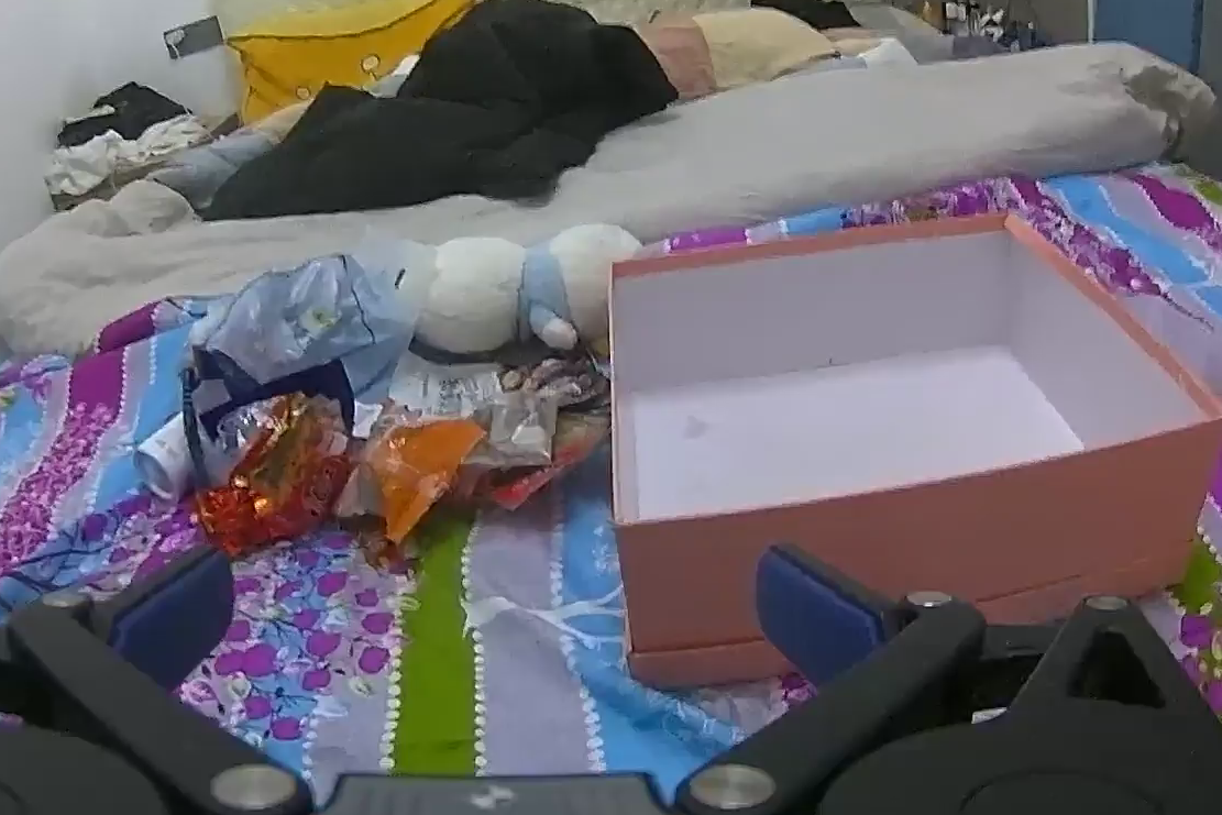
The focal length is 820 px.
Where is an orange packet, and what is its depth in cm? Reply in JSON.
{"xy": [422, 473], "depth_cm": 54.0}
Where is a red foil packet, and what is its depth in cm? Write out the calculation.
Pixel: (268, 485)
Edge pixels: (246, 450), (327, 519)
Size in pixels = √((327 - 246)² + (519 - 450)²) = 106 px
Physical size ≈ 7.7 cm
Depth = focal length × physical size / size in pixels = 820 × 7.7 / 106 = 59.6 cm
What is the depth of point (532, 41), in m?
1.115
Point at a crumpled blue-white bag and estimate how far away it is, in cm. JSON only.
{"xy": [295, 315], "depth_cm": 72.8}
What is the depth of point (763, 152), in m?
0.915
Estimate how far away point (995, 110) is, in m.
0.882
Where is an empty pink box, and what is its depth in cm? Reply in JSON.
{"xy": [902, 536], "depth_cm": 33.8}
